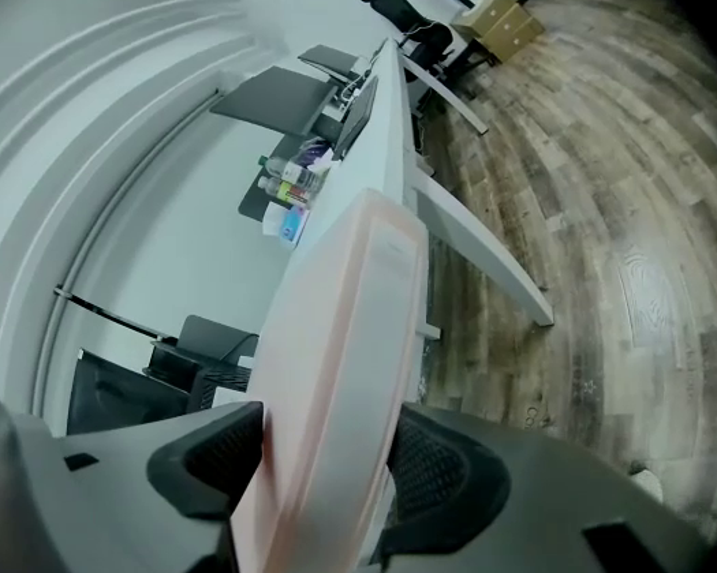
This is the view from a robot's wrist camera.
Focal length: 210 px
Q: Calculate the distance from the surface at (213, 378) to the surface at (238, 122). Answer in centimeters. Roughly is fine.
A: 165 cm
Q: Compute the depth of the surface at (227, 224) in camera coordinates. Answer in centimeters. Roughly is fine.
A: 87 cm
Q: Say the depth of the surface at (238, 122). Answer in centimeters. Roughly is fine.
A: 108 cm
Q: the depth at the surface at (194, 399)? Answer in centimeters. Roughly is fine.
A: 25 cm
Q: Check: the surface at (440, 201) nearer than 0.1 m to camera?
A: no
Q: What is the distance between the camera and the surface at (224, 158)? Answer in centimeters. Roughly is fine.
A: 96 cm
